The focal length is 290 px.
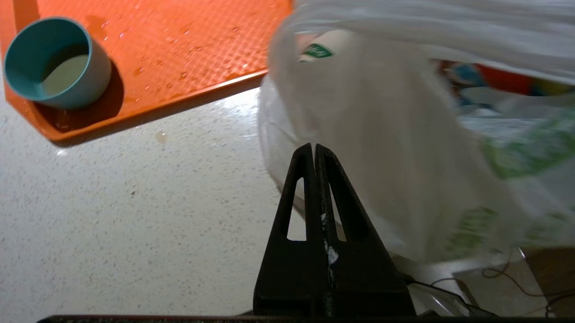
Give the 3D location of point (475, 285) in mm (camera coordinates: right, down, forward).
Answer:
(208, 134, 318)

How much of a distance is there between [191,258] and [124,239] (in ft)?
0.295

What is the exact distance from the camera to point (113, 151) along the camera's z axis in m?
0.387

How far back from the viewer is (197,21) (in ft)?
1.370

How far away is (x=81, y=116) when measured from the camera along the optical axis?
1.312ft

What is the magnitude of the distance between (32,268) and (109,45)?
1.031ft

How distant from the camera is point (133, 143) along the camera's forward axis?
38.7cm

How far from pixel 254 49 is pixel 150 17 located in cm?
16.8

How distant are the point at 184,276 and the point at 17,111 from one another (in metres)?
0.330

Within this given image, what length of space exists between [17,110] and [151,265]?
292mm

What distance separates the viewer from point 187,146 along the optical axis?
0.380m

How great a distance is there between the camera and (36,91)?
38.8cm

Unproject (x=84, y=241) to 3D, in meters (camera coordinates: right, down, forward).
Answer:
(-0.253, 0.097, 0.366)

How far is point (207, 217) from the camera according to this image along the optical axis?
35.8 centimetres

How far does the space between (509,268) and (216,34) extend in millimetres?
464

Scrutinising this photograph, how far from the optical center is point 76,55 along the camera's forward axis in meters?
0.408

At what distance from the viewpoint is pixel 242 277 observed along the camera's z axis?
0.338 metres

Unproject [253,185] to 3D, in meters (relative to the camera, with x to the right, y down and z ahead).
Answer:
(-0.041, 0.027, 0.360)
